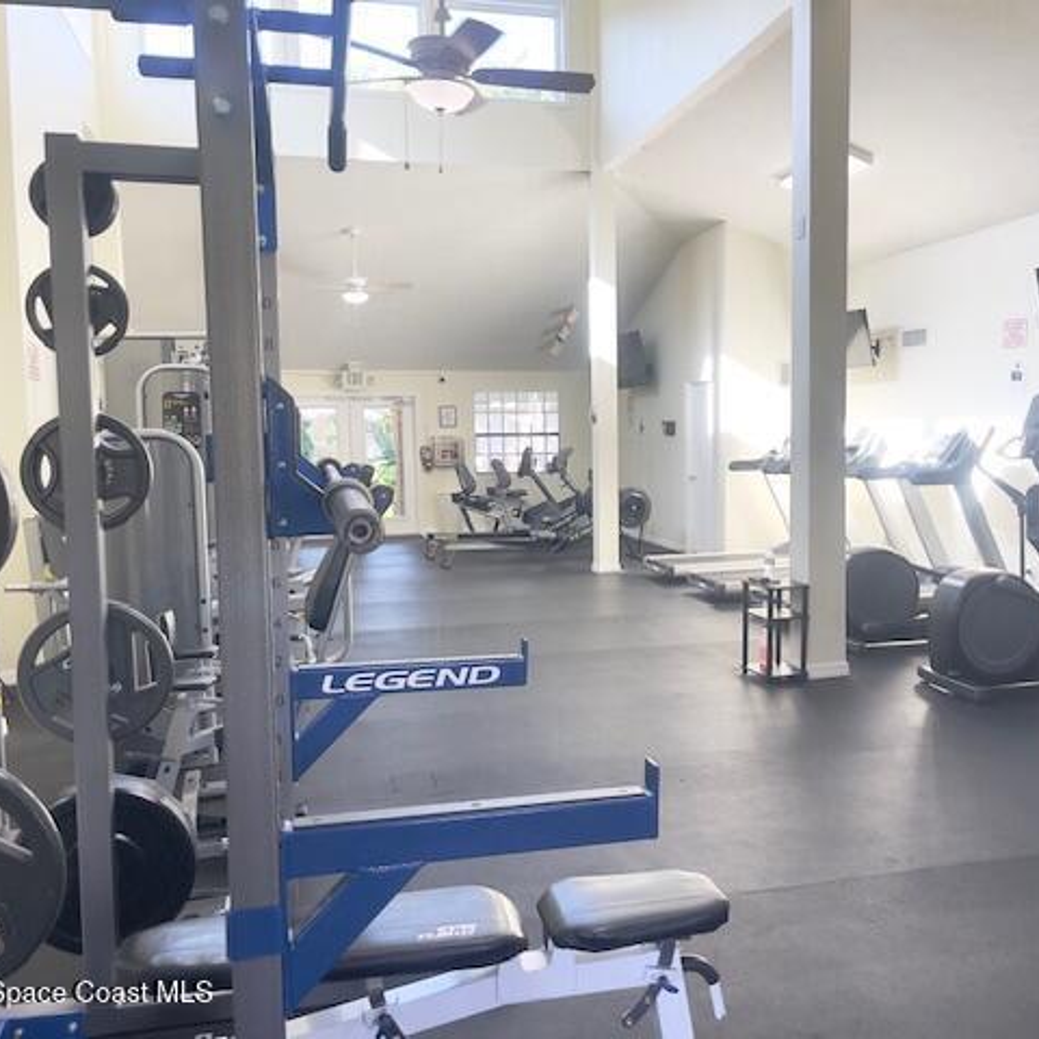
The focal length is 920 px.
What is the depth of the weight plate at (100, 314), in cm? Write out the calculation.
Opposite edges: (24, 310), (130, 310)
Actual size ≈ 21.4 cm
Apparent size = 130 - 24 = 106 px
Depth = focal length * actual size / apparent size = 920 * 21.4 / 106 = 185.7 cm
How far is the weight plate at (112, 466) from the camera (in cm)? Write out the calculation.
Opposite edges: (19, 472), (153, 472)
Actual size ≈ 28.4 cm
Apparent size = 153 - 19 = 134 px
Depth = focal length * actual size / apparent size = 920 * 28.4 / 134 = 195.0 cm
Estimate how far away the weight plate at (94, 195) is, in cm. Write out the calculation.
Opposite edges: (27, 189), (118, 211)
Actual size ≈ 17.6 cm
Apparent size = sqrt((118 - 27)^2 + (211 - 189)^2) = 94 px
Depth = focal length * actual size / apparent size = 920 * 17.6 / 94 = 172.3 cm
